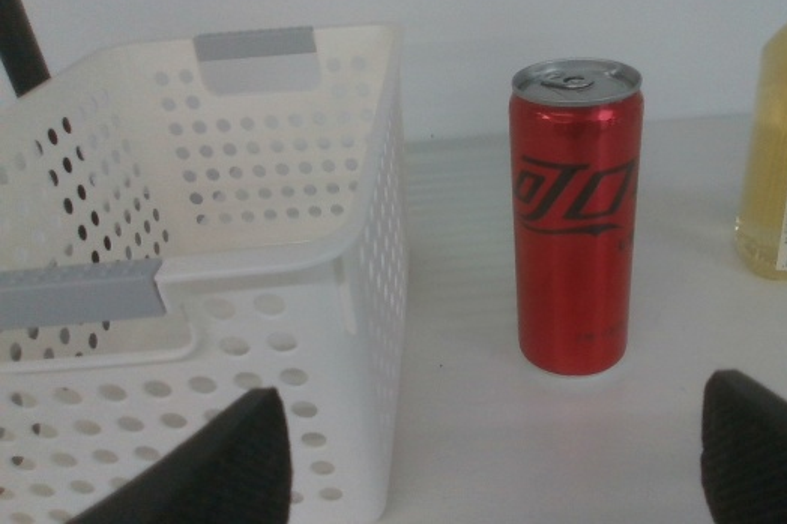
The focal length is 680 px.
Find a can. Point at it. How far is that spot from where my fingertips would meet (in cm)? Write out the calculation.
Where the fingertips would meet: at (509, 420), depth ~ 11.9 cm
Can: at (575, 101), depth ~ 25.7 cm
Forward = object depth - fingertip depth = 25.7 - 11.9 = 13.8 cm
Right of the fingertips ~ 3.0 cm
Down from the fingertips ~ -8.7 cm
Distance = sqrt(forward**2 + right**2 + down**2) = sqrt(13.8**2 + 3.0**2 + (-8.7)**2) = 16.6 cm
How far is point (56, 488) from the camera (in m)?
0.232
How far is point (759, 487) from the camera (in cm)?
9.8
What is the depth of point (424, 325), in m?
0.392
